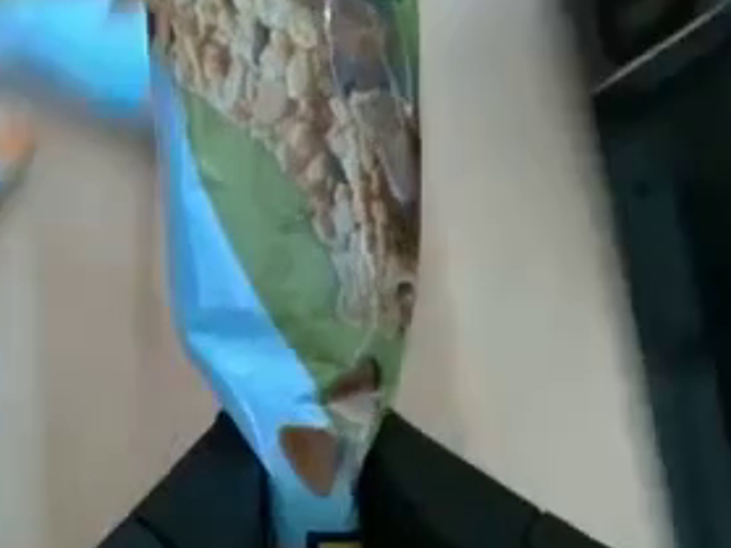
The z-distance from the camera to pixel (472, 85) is 21.3 centimetres.
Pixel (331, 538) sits 8.4 centimetres from the camera.
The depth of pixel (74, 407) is 16.5 centimetres.
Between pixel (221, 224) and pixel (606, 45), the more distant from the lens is pixel (606, 45).
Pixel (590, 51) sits 20.8 centimetres from the camera.
